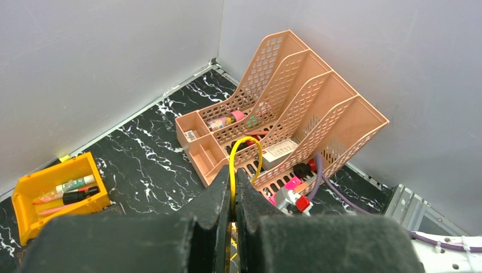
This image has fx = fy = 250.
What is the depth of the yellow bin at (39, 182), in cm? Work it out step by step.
Actual span ≈ 18.5 cm
Edge pixels: (15, 214), (101, 179)
Span in pixels = sqrt((101 - 15)^2 + (214 - 179)^2) = 93 px
Depth = focal length * actual span / span in pixels = 250 * 18.5 / 93 = 49.7 cm
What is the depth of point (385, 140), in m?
0.67
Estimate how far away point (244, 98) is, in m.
0.73
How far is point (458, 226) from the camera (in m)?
0.68
